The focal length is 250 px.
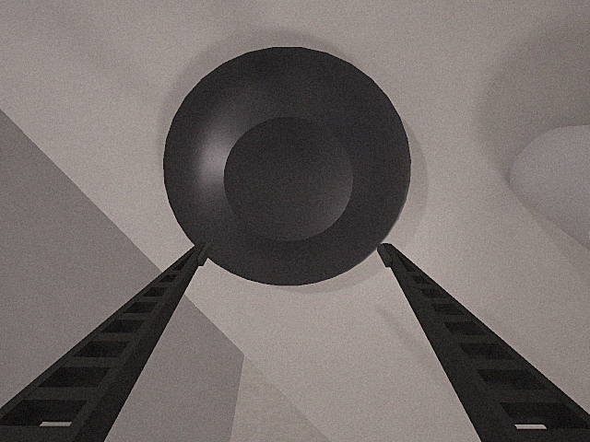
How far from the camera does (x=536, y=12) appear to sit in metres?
0.163

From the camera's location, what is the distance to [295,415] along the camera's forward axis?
181.7 cm

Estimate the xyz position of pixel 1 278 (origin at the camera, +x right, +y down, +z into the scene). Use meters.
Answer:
(-0.480, 0.094, 0.407)

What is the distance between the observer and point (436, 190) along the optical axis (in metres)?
0.218

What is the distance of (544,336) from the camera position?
310 mm

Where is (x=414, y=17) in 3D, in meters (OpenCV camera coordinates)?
(0.078, -0.134, 0.163)

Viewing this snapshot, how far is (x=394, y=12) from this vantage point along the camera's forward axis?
0.161 m

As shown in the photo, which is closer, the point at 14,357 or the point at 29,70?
the point at 29,70

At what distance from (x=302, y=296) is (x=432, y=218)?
5.92 inches

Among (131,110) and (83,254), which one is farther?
(83,254)

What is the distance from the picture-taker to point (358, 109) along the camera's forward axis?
0.174 meters

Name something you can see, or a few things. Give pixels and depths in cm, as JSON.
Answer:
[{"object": "plate", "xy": [287, 166], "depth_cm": 20.1}]

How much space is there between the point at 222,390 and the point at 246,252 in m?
0.706

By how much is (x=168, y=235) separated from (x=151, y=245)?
0.021 meters

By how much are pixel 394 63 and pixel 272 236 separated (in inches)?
6.42

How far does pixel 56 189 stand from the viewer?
55.3 cm

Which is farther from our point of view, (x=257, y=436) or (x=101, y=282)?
(x=257, y=436)

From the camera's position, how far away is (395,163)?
19.0 centimetres
